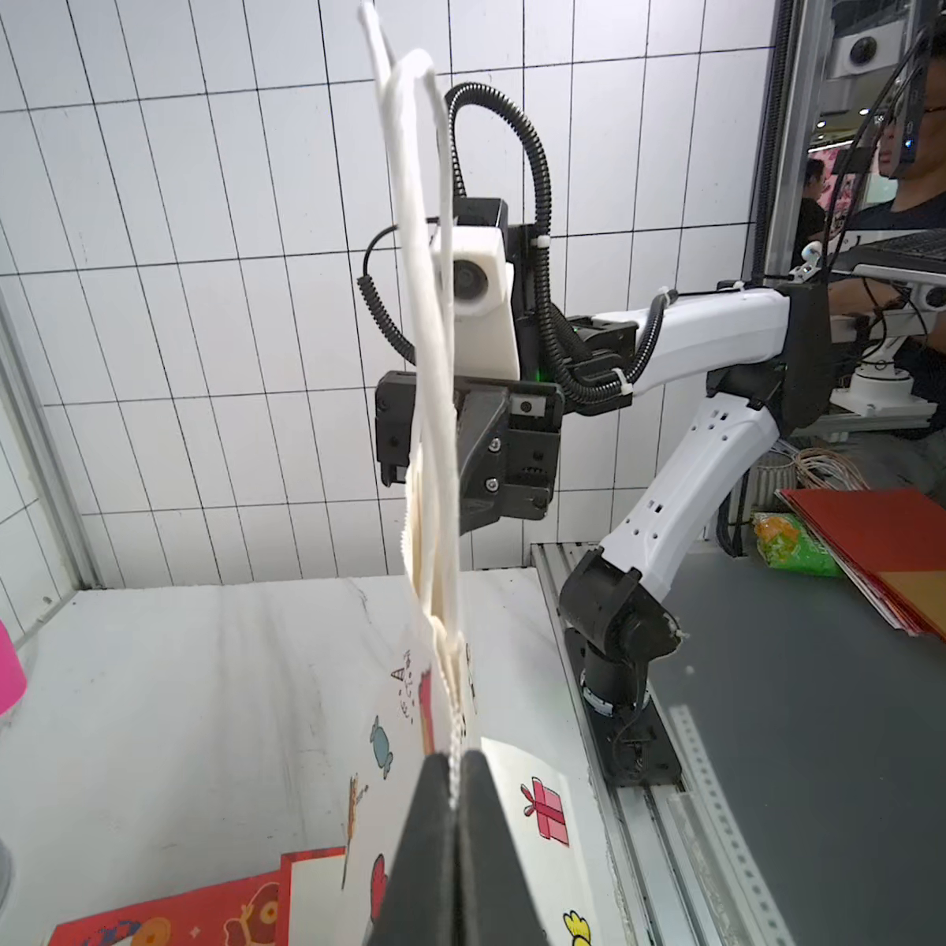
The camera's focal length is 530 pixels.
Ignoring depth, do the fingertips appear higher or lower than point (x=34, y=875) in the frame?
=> higher
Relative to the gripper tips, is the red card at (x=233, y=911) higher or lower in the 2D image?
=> lower
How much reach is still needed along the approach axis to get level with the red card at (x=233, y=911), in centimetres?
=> approximately 12.2 centimetres
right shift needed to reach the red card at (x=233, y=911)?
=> nope
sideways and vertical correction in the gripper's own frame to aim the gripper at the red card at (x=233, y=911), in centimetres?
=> left: 13.0 centimetres and down: 29.7 centimetres
